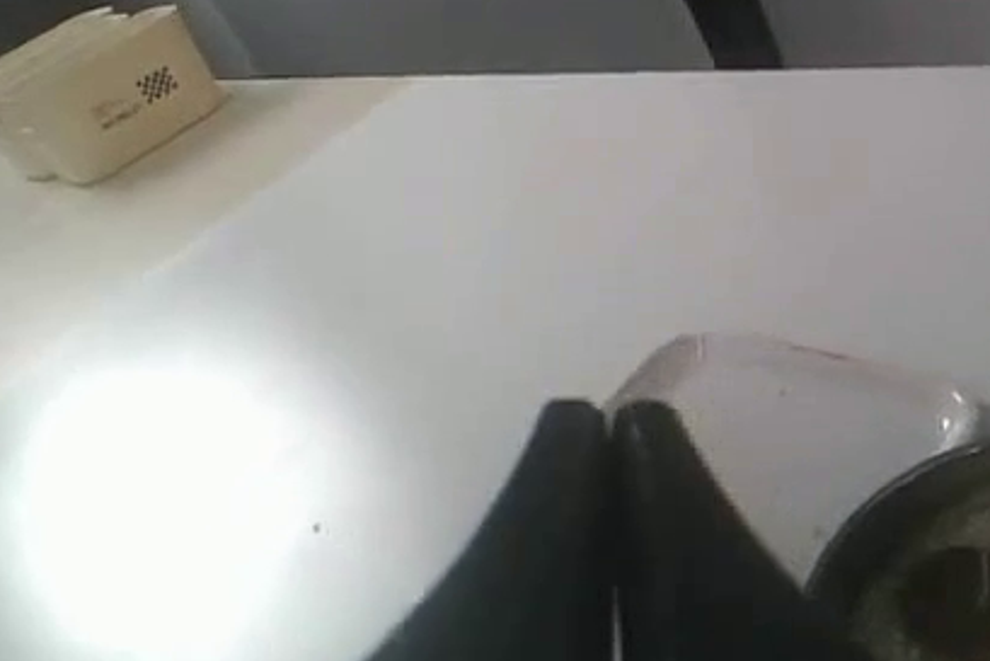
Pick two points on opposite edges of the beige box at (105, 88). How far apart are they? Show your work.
Physical size ≈ 31.8 cm
Endpoints: (2, 147), (191, 40)
Size in the image = √((191 − 2)² + (147 − 40)²) = 217 px
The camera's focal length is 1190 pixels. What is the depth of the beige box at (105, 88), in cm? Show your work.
Distance from the camera = focal length × physical size ÷ size in the image = 1190 × 31.8 ÷ 217 = 174.4 cm
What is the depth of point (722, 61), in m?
1.456
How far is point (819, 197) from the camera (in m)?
0.706
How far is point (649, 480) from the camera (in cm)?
9.7
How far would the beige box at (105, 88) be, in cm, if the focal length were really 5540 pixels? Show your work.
Distance from the camera = focal length × physical size ÷ size in the image = 5540 × 31.8 ÷ 217 = 811.9 cm
